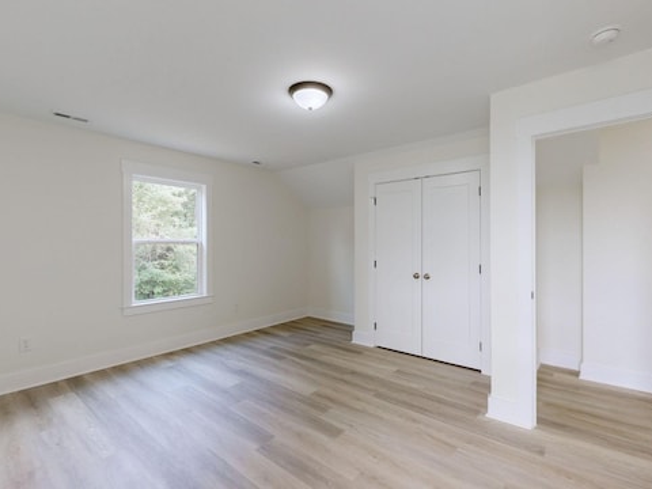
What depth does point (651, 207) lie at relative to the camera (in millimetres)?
2849

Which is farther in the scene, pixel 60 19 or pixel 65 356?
pixel 65 356

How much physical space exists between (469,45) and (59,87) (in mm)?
2712

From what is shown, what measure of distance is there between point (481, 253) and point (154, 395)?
3234 millimetres

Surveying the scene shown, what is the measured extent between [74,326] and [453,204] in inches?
155

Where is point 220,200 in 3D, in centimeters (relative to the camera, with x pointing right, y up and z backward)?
(-140, 59, -450)

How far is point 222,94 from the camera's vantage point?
249cm

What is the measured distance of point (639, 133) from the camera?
2.89 meters

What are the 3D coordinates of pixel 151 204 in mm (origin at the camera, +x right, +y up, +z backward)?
(-2020, 465, -3903)

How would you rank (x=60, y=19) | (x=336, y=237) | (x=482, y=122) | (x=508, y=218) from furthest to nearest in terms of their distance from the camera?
(x=336, y=237) → (x=482, y=122) → (x=508, y=218) → (x=60, y=19)

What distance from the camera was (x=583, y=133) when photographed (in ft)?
9.39

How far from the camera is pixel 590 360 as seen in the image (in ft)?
10.2

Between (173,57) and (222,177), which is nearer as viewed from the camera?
(173,57)

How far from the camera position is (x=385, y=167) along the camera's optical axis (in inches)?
157

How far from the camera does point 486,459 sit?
1963 mm

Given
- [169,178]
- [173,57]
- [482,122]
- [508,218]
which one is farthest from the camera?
[169,178]

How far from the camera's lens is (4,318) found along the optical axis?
2846mm

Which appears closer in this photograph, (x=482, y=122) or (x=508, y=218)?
(x=508, y=218)

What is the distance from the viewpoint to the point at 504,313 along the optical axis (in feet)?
7.97

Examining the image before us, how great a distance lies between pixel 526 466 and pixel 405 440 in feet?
2.19

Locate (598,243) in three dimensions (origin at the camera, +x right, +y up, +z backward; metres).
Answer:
(2.49, 0.01, -3.09)

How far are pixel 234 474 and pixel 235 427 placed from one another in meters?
0.49

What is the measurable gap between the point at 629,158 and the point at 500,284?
178 cm
